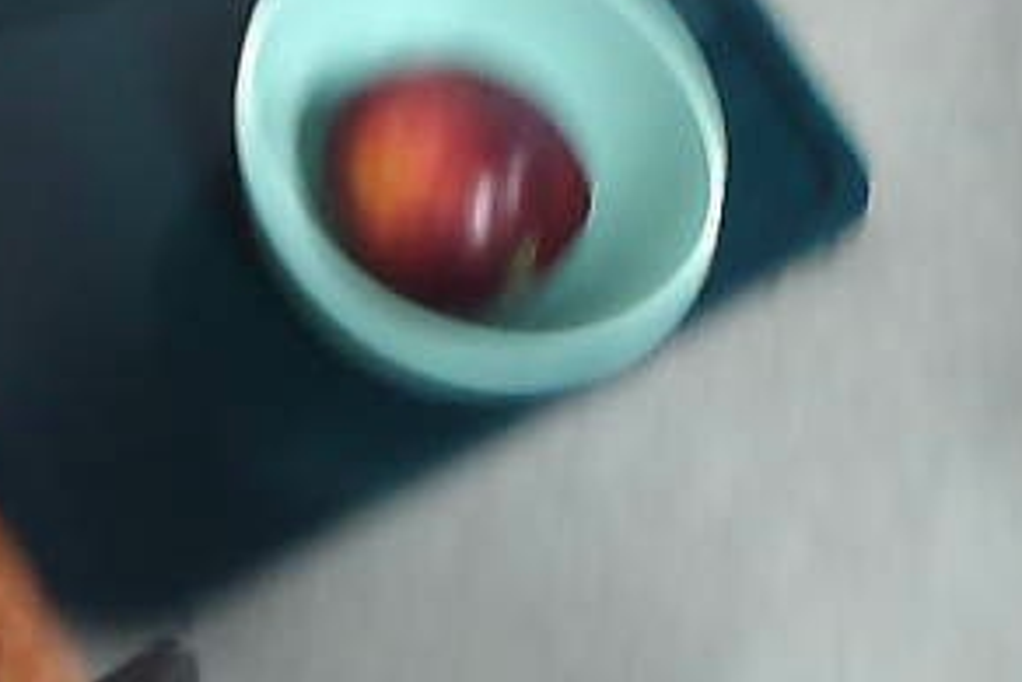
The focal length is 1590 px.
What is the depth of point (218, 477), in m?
0.377
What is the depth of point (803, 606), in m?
0.430
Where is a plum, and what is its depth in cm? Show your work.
Location: (453, 190)
Edge pixels: (372, 82), (520, 273)
Size in the image = √((520 − 372)² + (273 − 82)²) = 242 px
Actual size ≈ 6.0 cm
Depth = focal length × actual size / size in the image = 1590 × 6.0 / 242 = 39.4 cm
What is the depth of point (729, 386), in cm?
44.9
